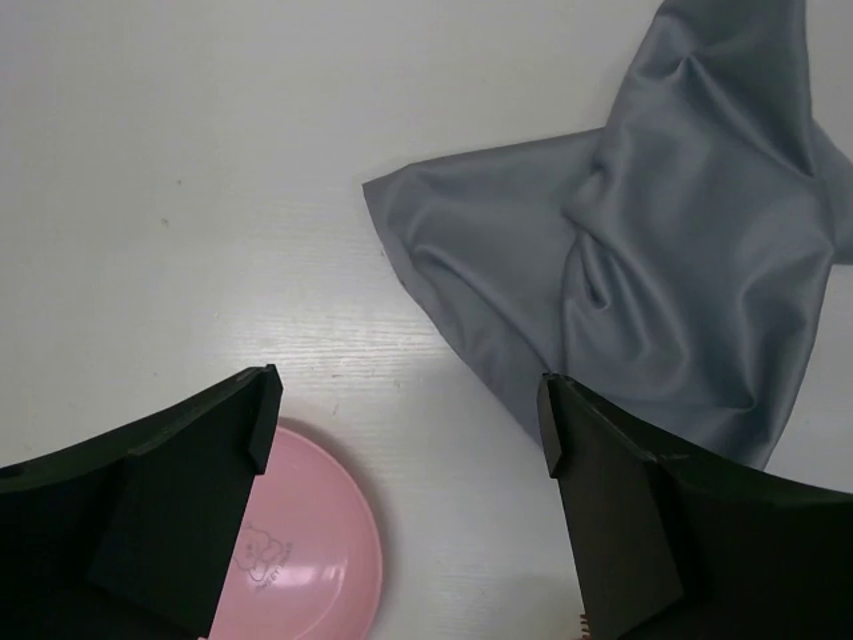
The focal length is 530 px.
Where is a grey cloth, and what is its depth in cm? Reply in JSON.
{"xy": [647, 256], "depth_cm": 36.8}
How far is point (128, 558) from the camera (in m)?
0.083
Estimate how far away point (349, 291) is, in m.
0.387
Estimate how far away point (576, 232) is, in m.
0.377
